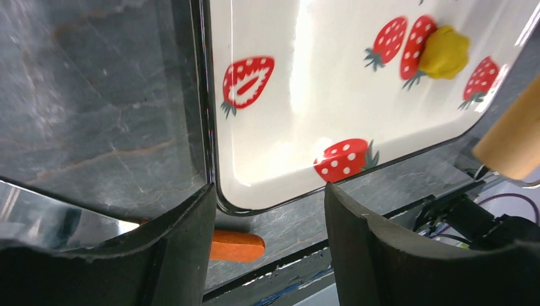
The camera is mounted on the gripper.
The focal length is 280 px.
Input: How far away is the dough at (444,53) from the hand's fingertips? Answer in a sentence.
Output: Measured at the fingertips, my distance to the dough at (444,53) is 0.195 m.
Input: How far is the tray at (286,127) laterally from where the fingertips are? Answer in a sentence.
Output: The left/right gap between the gripper fingers and the tray at (286,127) measures 0.012 m to the right.
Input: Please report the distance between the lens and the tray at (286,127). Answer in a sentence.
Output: As far as I can tell, the tray at (286,127) is 0.210 m from the camera.
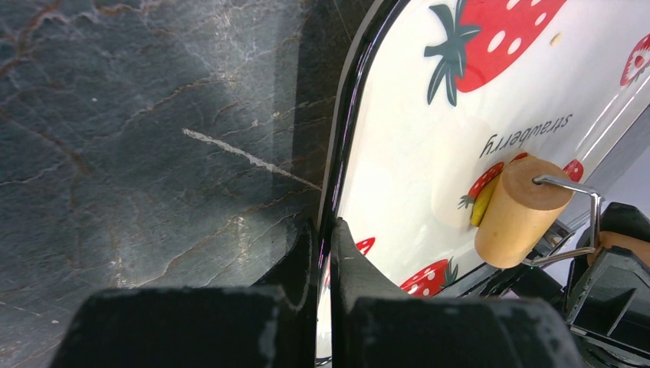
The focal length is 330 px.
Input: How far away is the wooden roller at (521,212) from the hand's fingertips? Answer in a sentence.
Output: Measured at the fingertips, my distance to the wooden roller at (521,212) is 0.141 m.
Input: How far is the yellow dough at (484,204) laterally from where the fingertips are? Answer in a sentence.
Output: The left/right gap between the gripper fingers and the yellow dough at (484,204) measures 0.122 m to the right.
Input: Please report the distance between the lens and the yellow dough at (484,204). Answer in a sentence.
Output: As far as I can tell, the yellow dough at (484,204) is 0.257 m from the camera.
